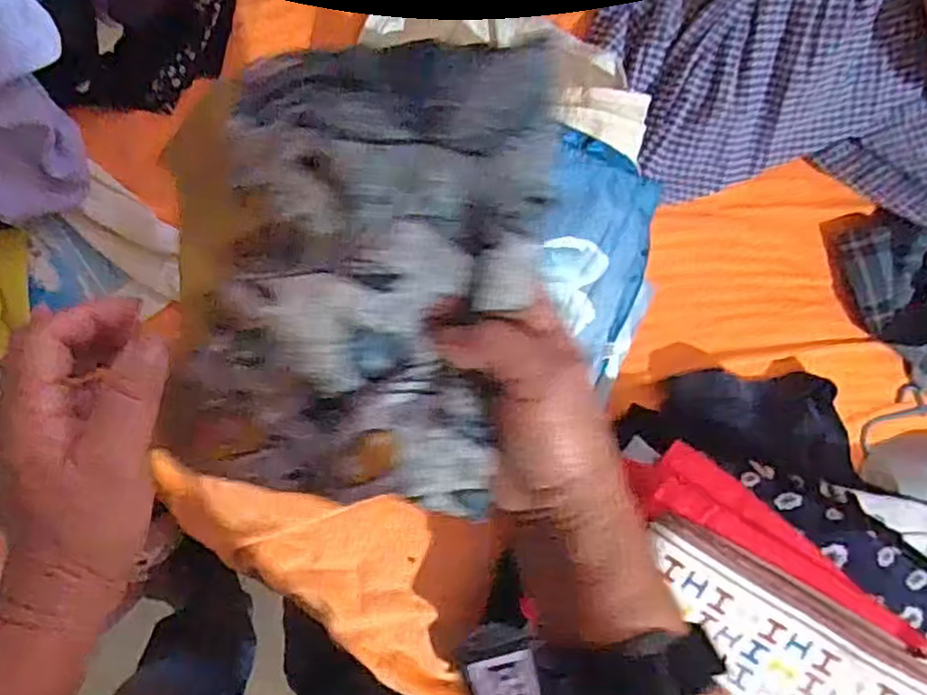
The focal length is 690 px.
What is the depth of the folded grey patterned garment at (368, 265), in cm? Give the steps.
Opposite edges: (368, 45), (368, 498)
Actual size ≈ 19.8 cm
Size in pixels = 498 - 45 = 453 px
Distance from the camera = focal length · actual size / size in pixels = 690 · 19.8 / 453 = 30.2 cm
